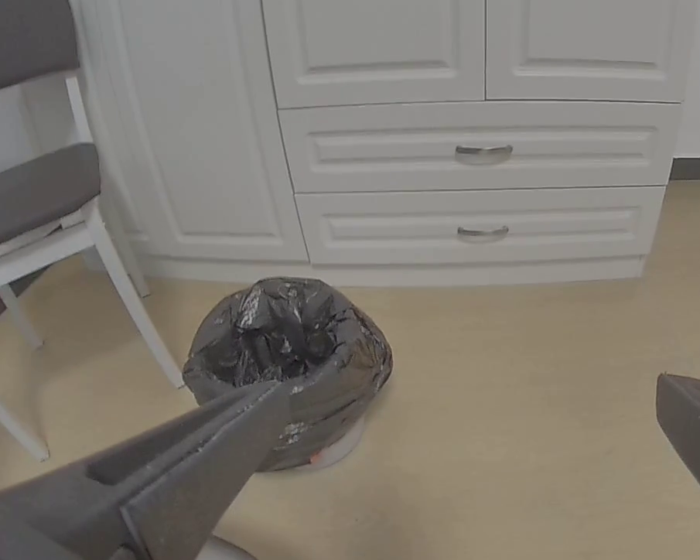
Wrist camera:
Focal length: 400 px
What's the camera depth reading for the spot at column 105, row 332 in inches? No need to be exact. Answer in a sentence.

Seen from the camera, the spot at column 105, row 332 lies at a depth of 40 inches.

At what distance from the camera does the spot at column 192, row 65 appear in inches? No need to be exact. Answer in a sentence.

The spot at column 192, row 65 has a depth from the camera of 28 inches.

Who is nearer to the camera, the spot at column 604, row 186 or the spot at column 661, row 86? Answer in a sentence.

Between the spot at column 604, row 186 and the spot at column 661, row 86, the lens is nearest to the spot at column 661, row 86.

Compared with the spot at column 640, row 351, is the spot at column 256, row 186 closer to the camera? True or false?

False.

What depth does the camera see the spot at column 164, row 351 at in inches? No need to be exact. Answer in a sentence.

Relative to the camera, the spot at column 164, row 351 sits at a depth of 31 inches.

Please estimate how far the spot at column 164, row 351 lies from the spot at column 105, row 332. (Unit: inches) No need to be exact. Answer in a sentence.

From the spot at column 164, row 351 to the spot at column 105, row 332 it is 13 inches.

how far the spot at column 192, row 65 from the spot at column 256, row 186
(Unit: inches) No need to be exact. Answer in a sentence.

Measured point to point, the spot at column 192, row 65 and the spot at column 256, row 186 are 11 inches apart.

